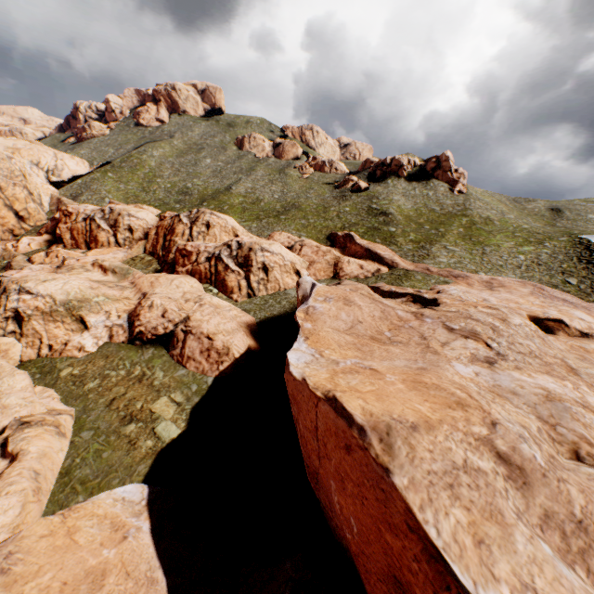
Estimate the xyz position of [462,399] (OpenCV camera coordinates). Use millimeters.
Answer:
(7561, 4681, 13555)

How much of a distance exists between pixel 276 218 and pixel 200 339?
41.4 metres

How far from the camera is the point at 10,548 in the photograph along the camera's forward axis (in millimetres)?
11797

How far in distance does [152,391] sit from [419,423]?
2250 centimetres

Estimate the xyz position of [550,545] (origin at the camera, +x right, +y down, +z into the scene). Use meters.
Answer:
(8.13, 7.95, 9.51)

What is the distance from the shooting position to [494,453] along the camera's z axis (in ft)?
37.4

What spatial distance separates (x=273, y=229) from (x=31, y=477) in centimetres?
4983

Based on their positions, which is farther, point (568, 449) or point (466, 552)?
point (568, 449)

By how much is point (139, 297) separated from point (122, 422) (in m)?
16.6

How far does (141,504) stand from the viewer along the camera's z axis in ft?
55.7

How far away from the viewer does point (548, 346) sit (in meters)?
21.8

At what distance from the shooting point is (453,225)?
5647 centimetres

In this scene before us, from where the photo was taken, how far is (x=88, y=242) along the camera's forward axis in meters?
52.8

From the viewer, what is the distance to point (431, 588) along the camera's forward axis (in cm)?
819

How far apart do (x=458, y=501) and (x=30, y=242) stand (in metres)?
71.4

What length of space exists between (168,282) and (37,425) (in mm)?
20395

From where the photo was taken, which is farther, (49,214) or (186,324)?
(49,214)

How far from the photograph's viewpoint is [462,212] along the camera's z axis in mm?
60969

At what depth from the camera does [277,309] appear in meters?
36.3

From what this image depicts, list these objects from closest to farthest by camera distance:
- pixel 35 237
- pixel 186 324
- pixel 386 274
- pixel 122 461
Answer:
pixel 122 461 → pixel 186 324 → pixel 386 274 → pixel 35 237

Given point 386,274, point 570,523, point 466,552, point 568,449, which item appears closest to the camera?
point 466,552

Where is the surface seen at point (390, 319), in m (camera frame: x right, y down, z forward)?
(7.69, 1.87, 24.48)

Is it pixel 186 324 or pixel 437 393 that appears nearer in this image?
pixel 437 393
